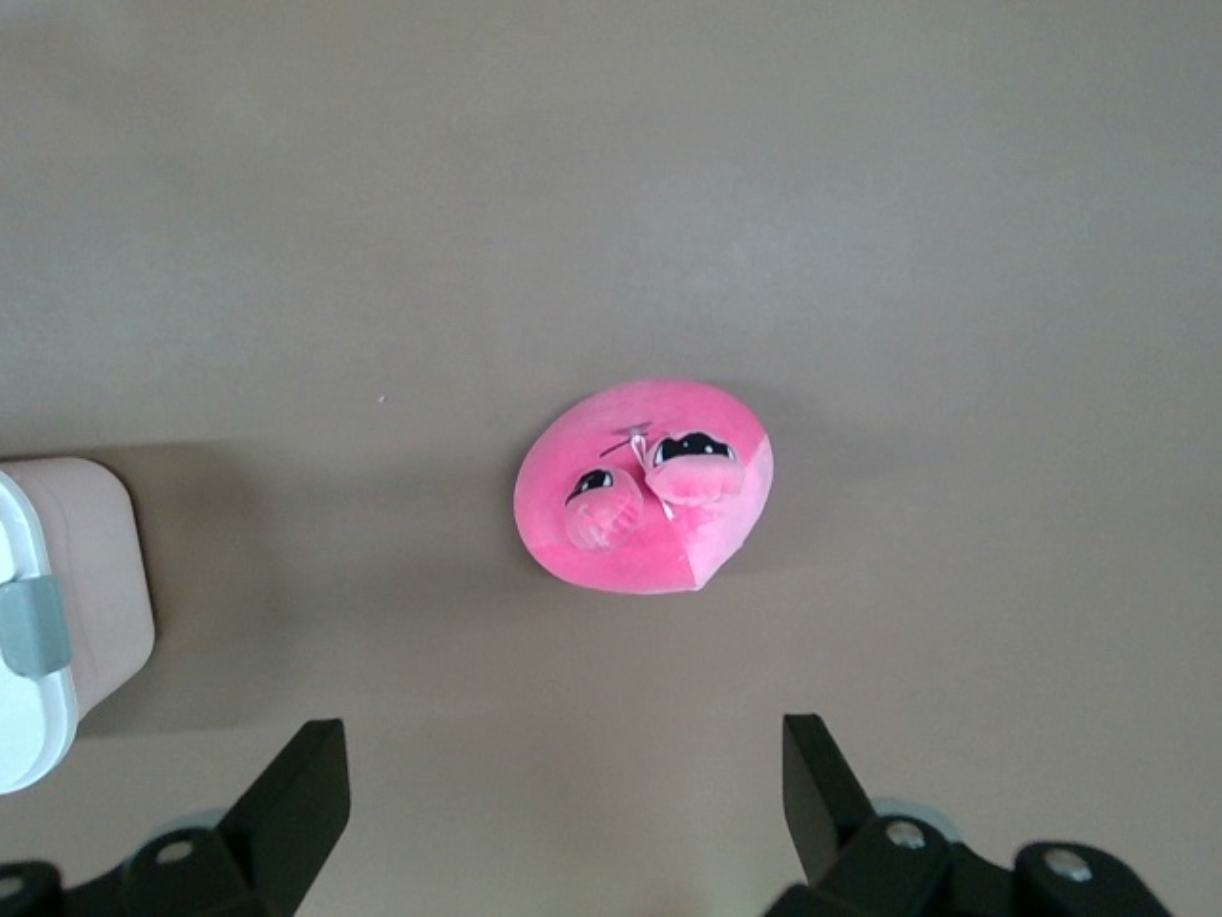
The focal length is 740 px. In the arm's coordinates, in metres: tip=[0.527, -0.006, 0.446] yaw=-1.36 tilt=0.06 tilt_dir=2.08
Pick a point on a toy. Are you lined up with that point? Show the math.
Toy: at (648, 488)
Where the gripper would land: (616, 508)
Offset right in the image ≈ 0.018 m
Offset up in the image ≈ 0.006 m
Image right, in the arm's axes = (cos(yaw), sin(yaw)) = (cos(-1.36), sin(-1.36)) = (0.209, -0.978)
Image up, in the arm's axes = (-sin(yaw), cos(yaw)) = (0.978, 0.209)
Move = offset right × image right + offset up × image up = 0.018 × (0.209, -0.978) + 0.006 × (0.978, 0.209) = (0.010, -0.016) m
Target = tip + move = (0.527, -0.006) + (0.010, -0.016) = (0.537, -0.022) m
Length of the move = √(0.010² + (-0.016)²) = 0.019 m
Lined up (within 0.02 m)? 0.019 < 0.02, so yes
